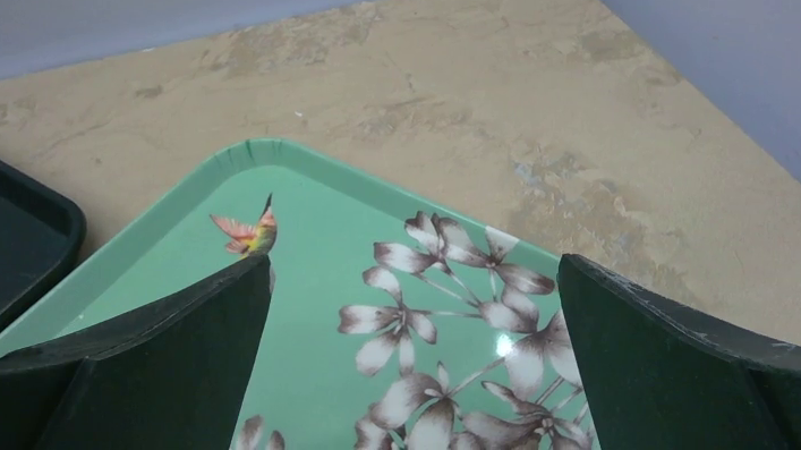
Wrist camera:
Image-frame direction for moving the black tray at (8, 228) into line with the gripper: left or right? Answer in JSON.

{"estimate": "right"}

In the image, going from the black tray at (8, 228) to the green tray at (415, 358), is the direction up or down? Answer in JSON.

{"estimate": "down"}

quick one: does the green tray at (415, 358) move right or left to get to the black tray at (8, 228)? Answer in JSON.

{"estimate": "left"}

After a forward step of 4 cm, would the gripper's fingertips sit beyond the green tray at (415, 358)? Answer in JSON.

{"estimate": true}

